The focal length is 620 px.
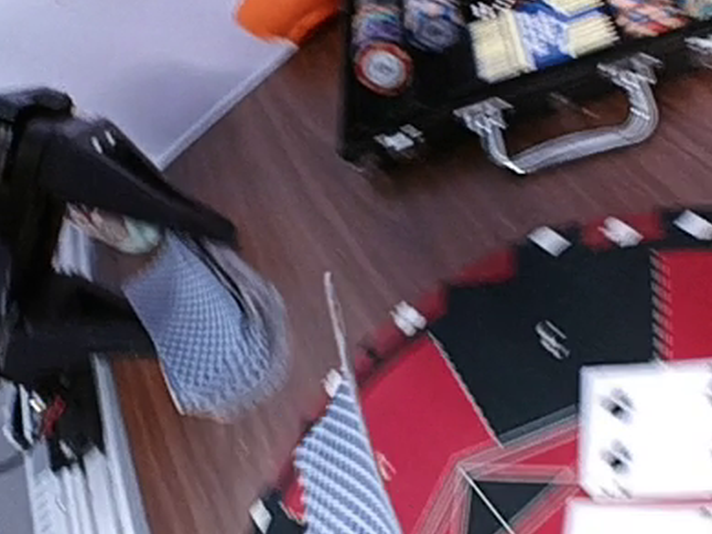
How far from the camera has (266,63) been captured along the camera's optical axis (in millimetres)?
574

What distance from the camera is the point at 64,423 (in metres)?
0.486

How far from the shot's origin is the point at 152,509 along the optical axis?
0.413m

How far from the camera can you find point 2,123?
18.4cm

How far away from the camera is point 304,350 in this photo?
1.312 ft

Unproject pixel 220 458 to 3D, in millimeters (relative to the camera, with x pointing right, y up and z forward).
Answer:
(-92, -127, 399)

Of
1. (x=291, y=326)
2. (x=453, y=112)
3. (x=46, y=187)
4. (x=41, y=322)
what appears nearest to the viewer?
(x=46, y=187)

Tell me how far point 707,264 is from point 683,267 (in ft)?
0.043

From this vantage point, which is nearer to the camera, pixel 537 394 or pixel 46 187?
pixel 46 187

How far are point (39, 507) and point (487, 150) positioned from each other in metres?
0.476

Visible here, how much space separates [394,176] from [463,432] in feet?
0.610

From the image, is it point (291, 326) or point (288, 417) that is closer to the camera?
point (288, 417)

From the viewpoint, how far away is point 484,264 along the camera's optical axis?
354 mm

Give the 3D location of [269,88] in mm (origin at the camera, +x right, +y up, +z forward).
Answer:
(-79, 162, 549)

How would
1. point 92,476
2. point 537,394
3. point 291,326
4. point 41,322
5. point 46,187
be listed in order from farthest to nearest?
point 92,476 > point 291,326 > point 537,394 > point 41,322 > point 46,187

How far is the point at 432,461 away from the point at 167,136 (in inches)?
18.74

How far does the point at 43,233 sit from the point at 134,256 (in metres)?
0.341

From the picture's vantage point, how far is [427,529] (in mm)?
304

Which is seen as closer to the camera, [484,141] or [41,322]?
[41,322]

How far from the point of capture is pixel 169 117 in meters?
0.633

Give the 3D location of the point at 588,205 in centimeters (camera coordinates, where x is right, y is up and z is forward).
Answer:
(13.2, 3.6, 33.7)

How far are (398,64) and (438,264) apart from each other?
0.160m

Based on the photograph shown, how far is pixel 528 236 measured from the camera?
0.350m
